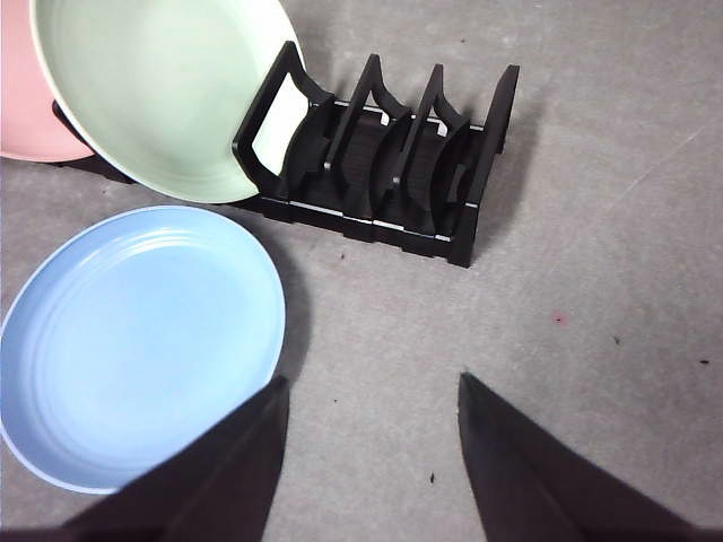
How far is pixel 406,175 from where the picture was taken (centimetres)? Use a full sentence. Pixel 406,175 sits 32.4 centimetres from the camera.
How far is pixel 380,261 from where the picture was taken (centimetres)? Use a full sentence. Pixel 380,261 sits 37.8 centimetres from the camera.
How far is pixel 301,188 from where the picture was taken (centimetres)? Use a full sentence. Pixel 301,188 sits 39.3 centimetres from the camera.
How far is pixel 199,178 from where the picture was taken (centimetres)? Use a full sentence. Pixel 199,178 sits 36.7 centimetres from the camera.
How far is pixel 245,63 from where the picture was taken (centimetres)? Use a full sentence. Pixel 245,63 sits 40.9 centimetres from the camera.
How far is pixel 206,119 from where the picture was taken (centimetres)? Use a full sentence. Pixel 206,119 sits 38.4 centimetres from the camera.
